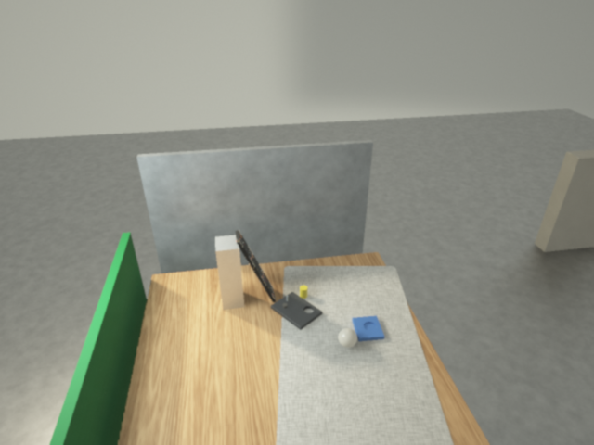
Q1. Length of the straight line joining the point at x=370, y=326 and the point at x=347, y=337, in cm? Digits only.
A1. 10

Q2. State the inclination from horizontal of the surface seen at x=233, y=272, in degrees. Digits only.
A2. 90

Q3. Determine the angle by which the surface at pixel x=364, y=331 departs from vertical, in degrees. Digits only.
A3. 84

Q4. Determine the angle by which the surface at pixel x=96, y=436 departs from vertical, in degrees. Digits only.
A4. 0

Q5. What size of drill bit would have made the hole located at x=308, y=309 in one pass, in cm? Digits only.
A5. 3

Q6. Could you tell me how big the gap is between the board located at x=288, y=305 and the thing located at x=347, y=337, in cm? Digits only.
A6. 9

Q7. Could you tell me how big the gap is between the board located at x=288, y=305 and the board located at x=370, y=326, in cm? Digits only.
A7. 8

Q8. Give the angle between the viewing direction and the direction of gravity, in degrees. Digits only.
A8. 59

